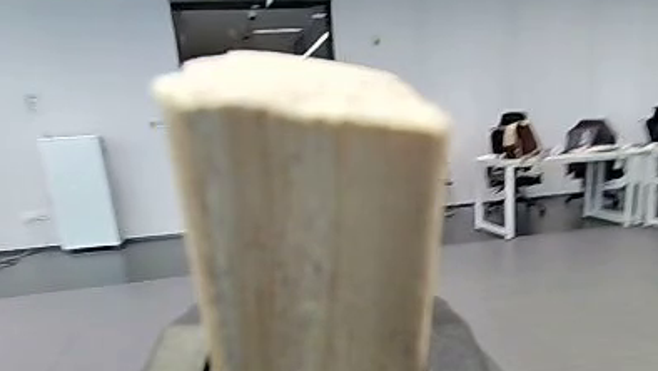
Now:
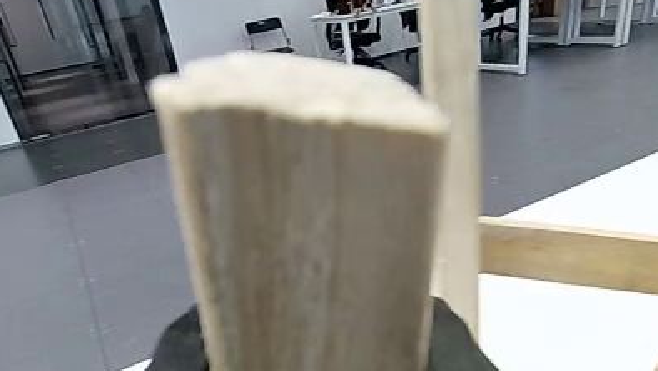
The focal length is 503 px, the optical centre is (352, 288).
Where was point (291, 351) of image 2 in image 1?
moved
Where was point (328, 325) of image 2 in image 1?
moved
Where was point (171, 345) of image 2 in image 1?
on the gripper
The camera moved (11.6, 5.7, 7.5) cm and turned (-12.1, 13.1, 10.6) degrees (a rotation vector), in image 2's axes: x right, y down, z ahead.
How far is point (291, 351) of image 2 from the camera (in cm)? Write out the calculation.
In image 1: it moved, so can't triangulate
Depth ≈ 5.7 cm
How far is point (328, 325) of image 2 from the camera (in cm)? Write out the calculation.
In image 1: it moved, so can't triangulate
Depth ≈ 5.5 cm
